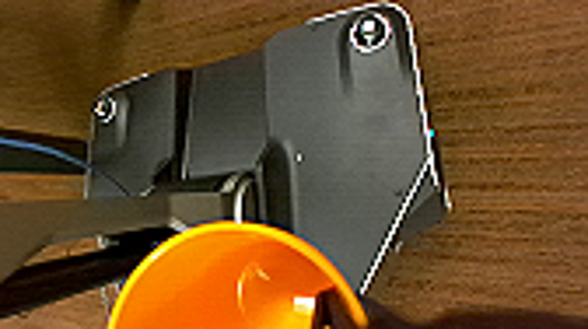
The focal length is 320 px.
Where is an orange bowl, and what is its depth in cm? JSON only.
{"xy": [236, 281], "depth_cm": 16.2}
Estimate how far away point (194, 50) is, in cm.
76.5
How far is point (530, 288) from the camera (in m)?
0.54
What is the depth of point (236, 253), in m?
0.15
